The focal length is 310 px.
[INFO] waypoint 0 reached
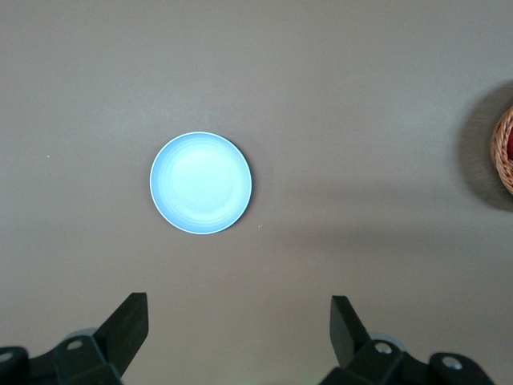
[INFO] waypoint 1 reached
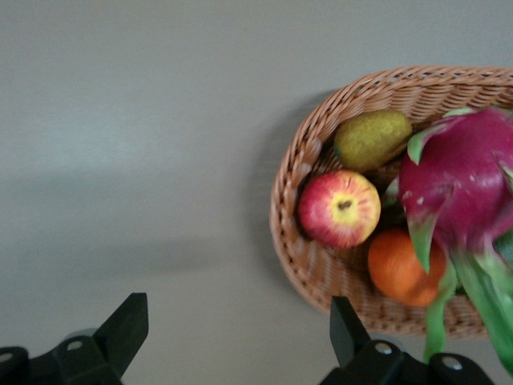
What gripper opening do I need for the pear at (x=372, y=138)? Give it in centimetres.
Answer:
6.6 cm or so.
